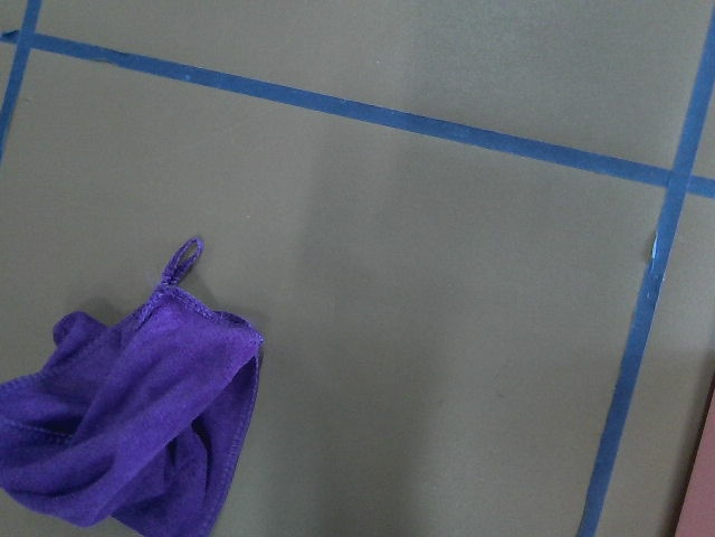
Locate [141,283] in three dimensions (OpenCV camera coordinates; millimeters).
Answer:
(-134, 10, 319)

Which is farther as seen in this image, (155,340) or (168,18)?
(168,18)

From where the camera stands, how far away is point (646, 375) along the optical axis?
28.3 centimetres

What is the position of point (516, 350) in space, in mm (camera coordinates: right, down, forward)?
(89, 47, 291)

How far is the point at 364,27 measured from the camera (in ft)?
0.998

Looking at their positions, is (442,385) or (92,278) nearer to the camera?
(442,385)

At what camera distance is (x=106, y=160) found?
1.055 ft

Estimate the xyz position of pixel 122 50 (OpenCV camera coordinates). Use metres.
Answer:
(-0.147, -0.135, 0.322)

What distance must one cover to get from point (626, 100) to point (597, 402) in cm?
16.8

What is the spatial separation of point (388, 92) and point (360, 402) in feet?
0.595

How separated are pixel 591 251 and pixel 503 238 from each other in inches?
1.90

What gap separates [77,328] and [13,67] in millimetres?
176

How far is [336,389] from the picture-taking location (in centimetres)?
30.3

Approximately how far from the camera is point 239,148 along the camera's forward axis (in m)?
0.312

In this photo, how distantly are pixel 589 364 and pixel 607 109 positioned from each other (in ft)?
0.466

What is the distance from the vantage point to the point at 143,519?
1.007ft

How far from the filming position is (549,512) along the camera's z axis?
28.7cm

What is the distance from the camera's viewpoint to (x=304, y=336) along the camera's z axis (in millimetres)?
306

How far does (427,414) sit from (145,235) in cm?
20.1

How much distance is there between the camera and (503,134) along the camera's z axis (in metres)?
0.294

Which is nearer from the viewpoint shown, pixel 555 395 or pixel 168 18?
pixel 555 395
